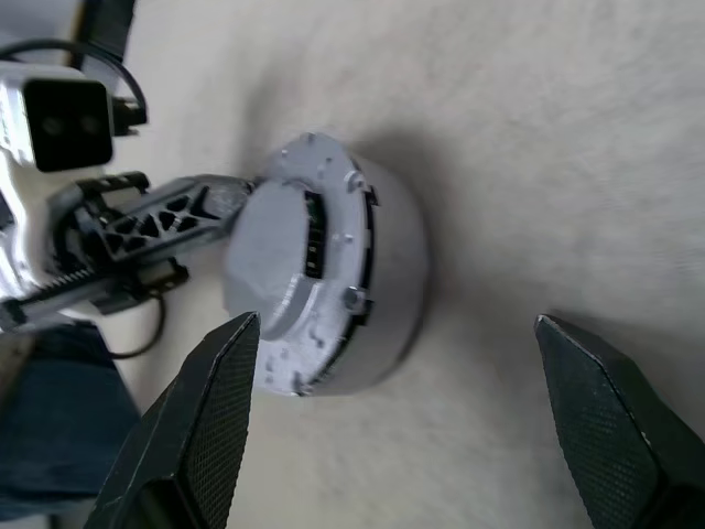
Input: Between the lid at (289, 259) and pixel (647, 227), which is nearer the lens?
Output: Pixel (647, 227) is closer to the camera.
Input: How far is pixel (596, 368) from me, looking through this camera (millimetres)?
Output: It's 75 millimeters away.
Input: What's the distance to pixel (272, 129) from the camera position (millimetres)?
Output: Depth: 229 millimeters.
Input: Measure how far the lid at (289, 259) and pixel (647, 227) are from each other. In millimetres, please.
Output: Somewhere around 87 millimeters.
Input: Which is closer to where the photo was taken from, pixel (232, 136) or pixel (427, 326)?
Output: Pixel (427, 326) sits closer.
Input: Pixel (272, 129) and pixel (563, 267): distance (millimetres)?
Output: I'd say 172 millimeters.
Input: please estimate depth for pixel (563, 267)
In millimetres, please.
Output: Approximately 101 millimeters.
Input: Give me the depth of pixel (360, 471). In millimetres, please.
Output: It's about 140 millimeters away.
